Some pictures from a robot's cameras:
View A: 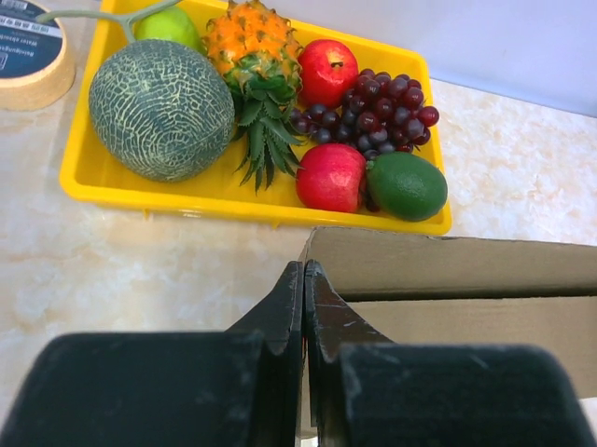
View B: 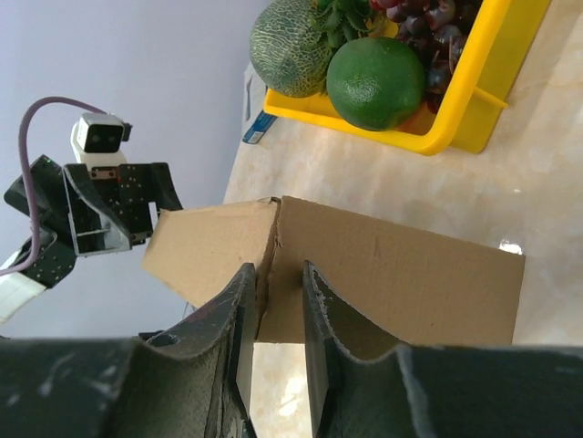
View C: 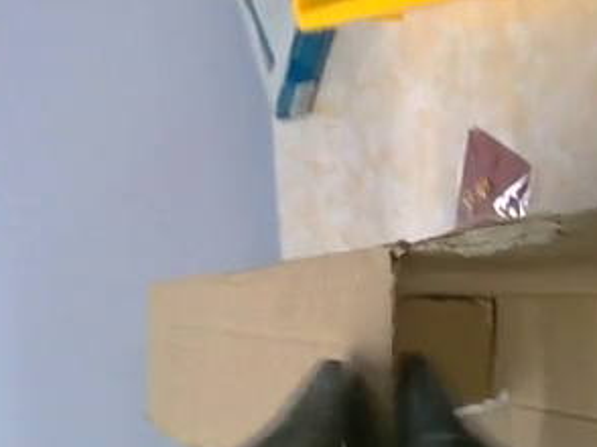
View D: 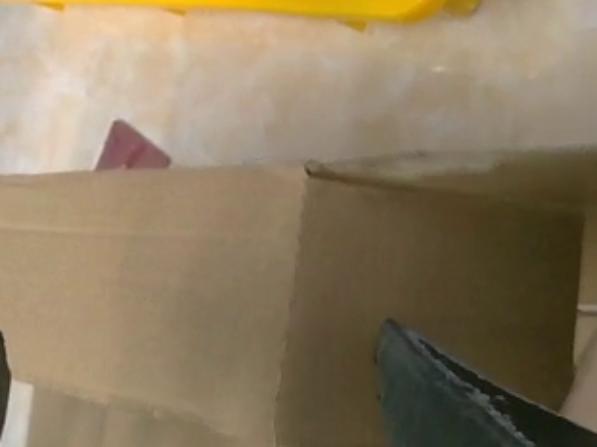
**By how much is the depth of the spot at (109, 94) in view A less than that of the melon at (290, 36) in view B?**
14.0 cm

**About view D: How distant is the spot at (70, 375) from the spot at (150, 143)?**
28.6 cm

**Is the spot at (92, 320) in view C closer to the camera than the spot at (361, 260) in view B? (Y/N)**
N

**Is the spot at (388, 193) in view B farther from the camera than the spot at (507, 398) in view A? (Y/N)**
Y

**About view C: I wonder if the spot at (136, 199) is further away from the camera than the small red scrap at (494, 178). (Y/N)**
Y

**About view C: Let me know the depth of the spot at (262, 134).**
88.4 cm

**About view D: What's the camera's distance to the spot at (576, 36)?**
30.8 cm

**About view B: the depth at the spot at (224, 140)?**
87.5 cm

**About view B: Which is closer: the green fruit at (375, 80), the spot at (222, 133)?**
the green fruit at (375, 80)

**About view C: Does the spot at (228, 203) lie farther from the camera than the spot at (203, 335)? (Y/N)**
Y

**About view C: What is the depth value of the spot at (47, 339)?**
84.6 cm

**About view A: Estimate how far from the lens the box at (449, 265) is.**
21.0 cm

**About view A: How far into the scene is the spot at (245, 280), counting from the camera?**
36.6 cm

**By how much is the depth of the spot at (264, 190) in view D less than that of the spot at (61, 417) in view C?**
70.0 cm

